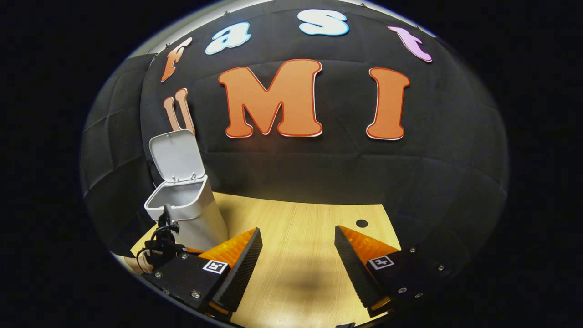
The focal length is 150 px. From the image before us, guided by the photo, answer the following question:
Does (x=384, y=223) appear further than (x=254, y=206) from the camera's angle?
No

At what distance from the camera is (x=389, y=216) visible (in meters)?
0.638

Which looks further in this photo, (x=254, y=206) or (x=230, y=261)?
(x=254, y=206)

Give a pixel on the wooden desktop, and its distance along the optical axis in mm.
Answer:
[305, 228], 534 mm

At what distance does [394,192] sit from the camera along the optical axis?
555mm

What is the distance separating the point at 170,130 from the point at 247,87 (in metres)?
0.507

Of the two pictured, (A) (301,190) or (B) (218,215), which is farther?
(A) (301,190)

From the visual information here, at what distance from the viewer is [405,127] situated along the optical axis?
399mm

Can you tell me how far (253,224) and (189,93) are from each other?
0.702 meters

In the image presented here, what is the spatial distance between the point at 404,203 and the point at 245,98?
87.8cm

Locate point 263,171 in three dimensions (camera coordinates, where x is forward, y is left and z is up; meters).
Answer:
(0.598, 0.116, -0.010)

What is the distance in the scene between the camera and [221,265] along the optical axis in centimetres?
6.7

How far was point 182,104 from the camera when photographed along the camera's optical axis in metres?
0.459

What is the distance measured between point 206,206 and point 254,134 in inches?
12.49

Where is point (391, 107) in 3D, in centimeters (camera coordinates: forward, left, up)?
(37.3, -33.4, 23.2)

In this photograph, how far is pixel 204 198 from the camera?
358mm

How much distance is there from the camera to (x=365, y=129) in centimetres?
43.6

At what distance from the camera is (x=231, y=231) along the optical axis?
1.688 feet

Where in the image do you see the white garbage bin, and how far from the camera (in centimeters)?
[191, 214], 28.9 centimeters
